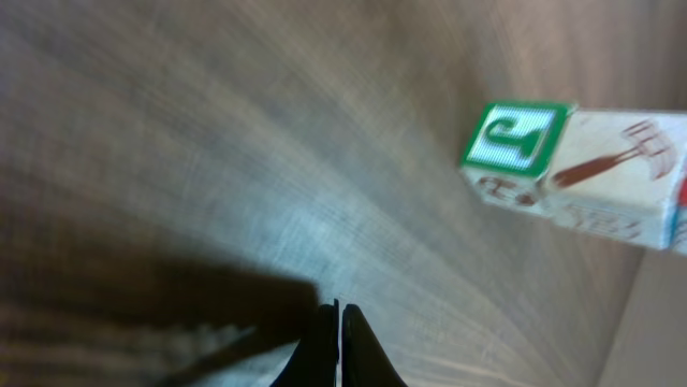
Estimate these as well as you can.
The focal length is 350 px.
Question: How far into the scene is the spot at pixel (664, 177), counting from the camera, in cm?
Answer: 8.9 cm

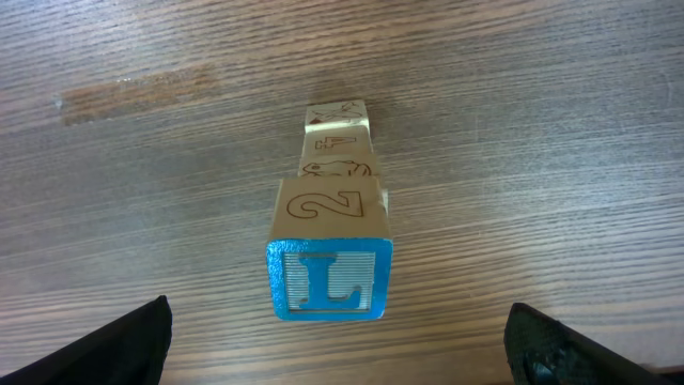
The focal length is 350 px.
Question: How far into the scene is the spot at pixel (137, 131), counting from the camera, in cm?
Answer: 19.3 cm

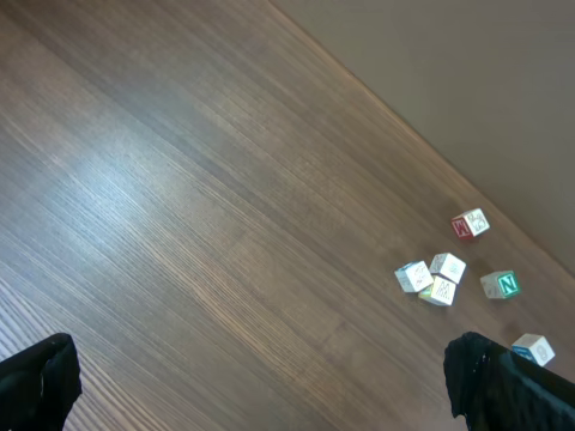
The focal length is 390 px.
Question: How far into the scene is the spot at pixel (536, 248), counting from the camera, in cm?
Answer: 59.3 cm

